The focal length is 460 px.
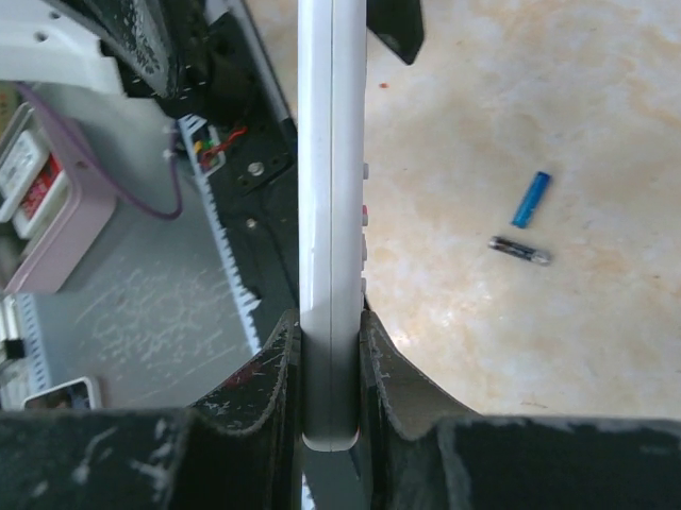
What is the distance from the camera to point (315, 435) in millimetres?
125

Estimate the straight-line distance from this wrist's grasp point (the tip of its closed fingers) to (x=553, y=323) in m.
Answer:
0.233

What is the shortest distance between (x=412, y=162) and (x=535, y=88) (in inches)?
4.24

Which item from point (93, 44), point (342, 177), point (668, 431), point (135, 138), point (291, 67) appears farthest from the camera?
point (135, 138)

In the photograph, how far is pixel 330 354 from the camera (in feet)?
0.397

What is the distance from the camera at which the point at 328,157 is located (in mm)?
114

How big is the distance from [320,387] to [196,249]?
0.404 m

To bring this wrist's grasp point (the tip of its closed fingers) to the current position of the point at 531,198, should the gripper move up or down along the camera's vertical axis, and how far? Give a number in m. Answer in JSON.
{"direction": "up", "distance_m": 0.062}

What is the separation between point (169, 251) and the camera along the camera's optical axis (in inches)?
20.30

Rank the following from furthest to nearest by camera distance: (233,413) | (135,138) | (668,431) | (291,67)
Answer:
(135,138), (291,67), (233,413), (668,431)

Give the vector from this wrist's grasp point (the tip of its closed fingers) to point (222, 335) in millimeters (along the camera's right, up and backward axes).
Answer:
(-117, -60, -318)

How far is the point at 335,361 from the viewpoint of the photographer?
0.122 meters

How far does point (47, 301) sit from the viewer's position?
0.628 metres

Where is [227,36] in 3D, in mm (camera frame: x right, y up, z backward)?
(-120, 233, -491)

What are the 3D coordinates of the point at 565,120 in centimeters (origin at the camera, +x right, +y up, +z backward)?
(16.3, 9.7, -32.9)

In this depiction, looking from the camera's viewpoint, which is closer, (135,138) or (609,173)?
(609,173)

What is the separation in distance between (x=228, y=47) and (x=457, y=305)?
0.359 m

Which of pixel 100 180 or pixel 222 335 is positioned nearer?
pixel 222 335

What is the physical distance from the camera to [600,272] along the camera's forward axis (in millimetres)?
311

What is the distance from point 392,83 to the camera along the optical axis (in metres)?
0.401

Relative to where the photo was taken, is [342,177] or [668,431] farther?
[342,177]

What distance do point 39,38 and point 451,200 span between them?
33.0 centimetres

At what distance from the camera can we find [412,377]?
9.1cm

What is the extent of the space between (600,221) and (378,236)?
16.9cm

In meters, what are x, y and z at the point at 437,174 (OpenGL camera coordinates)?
(0.079, 0.065, -0.374)

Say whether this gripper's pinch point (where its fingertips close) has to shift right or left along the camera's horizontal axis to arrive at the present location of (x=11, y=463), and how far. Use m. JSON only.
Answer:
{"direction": "left", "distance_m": 0.021}
